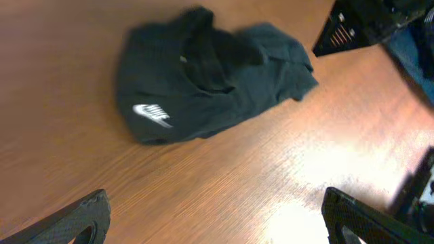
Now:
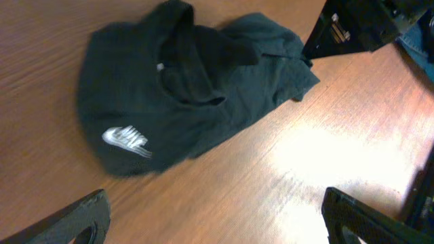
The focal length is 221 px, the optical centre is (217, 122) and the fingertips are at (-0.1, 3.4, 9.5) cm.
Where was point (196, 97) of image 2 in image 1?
[212, 85]
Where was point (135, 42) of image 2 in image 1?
[164, 38]
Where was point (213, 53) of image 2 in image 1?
[227, 51]
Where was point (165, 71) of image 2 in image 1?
[186, 62]
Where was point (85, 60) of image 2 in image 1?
[124, 51]
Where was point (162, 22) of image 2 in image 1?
[186, 24]
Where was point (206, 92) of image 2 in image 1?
[219, 82]
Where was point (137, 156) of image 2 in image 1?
[159, 127]
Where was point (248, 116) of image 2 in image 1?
[253, 108]
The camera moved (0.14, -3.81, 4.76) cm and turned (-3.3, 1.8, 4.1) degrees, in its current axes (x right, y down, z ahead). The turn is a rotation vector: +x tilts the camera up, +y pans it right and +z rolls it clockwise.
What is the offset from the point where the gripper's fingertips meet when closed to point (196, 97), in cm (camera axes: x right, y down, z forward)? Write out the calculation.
Same point in image 1: (212, 85)
Lens distortion: small
Corrected for the turn = (212, 85) rotated by (3.3, -1.8, -4.1) degrees = (202, 72)
Shift in y = 72 - 97 = -25 px
Pixels from centre = 72 - 122 = -50 px
Depth = (focal length * move down - pixels from centre * move ahead) / shift = (221 * (-3.81) - (-50) * 4.76) / (-25) = (-842.01 - (-238)) / (-25) = -604.01 / (-25) = 24.2 cm
Right of the camera = (x - centre x) * depth / focal length = (196 - 217) * 24.2 / 221 = -2.3 cm
Down from the camera = (y - centre y) * depth / focal length = (97 - 122) * 24.2 / 221 = -2.7 cm
From the fingertips = (right, down, depth) - fingertips = (-2.3, -2.7, 24.2) - (-0.1, 3.4, 9.5) = (-2.2, -6.1, 14.7) cm
Would the fingertips close on that exact spot? no
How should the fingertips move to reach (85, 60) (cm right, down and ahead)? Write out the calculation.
Same point in image 1: (124, 51)
Lens distortion: small
Corrected for the turn = (124, 51) rotated by (3.3, -1.8, -4.1) degrees = (108, 43)
Shift in x = 108 - 85 = 23 px
Pixels from centre = 108 - 217 = -109 px
Depth = (focal length * move right - pixels from centre * move ahead) / shift = (221 * 0.14 - (-109) * 4.76) / 23 = (30.94 - (-518.84)) / 23 = 549.78 / 23 = 23.9 cm
Right of the camera ≈ -14.5 cm
Down from the camera ≈ -6.8 cm
From the fingertips = (right, down, depth) - fingertips = (-14.5, -6.8, 23.9) - (-0.1, 3.4, 9.5) = (-14.4, -10.2, 14.4) cm
Would the fingertips close on that exact spot? no
